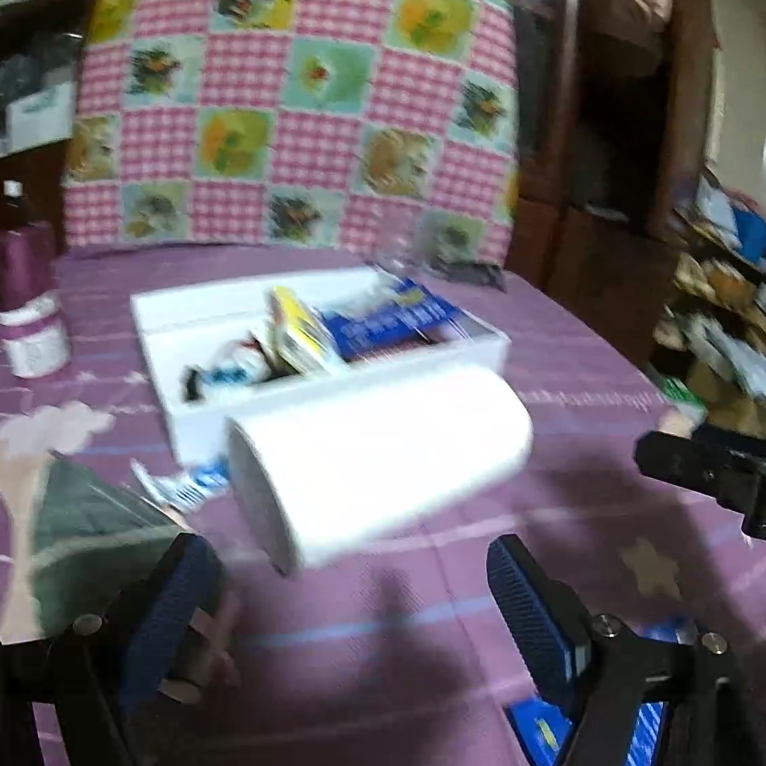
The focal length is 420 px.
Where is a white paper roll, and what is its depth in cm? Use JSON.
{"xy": [328, 474], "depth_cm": 16.0}
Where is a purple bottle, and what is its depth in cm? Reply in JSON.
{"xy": [24, 249], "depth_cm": 22.6}
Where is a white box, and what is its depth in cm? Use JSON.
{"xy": [184, 326], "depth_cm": 37.6}
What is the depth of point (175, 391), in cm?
28.8
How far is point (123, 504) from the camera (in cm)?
14.0
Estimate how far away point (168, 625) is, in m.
0.08
